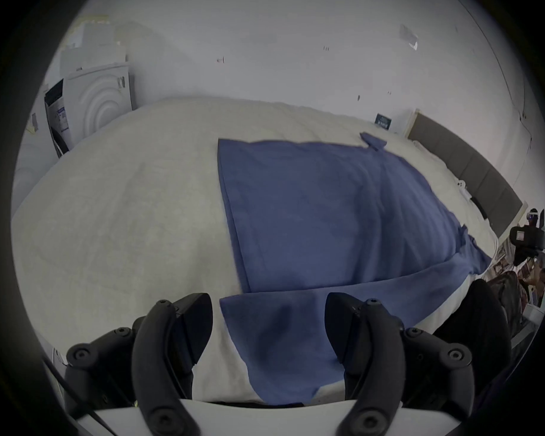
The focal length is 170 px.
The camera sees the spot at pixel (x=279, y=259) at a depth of 160 mm.
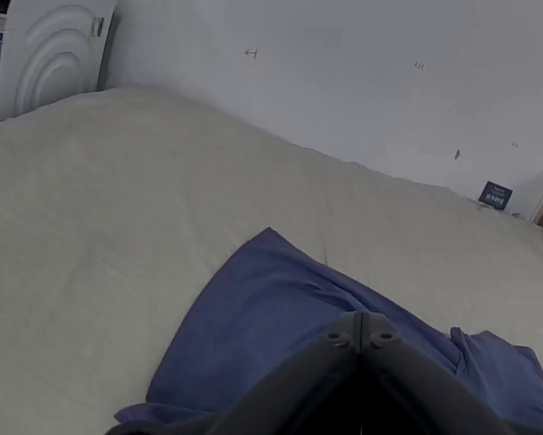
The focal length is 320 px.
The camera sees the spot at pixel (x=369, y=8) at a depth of 1009 mm.
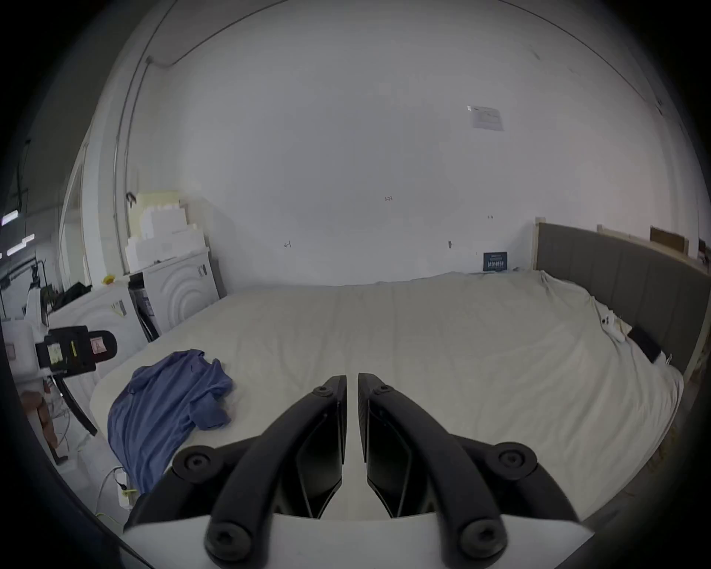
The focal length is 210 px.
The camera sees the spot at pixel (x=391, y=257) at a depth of 1212 mm.
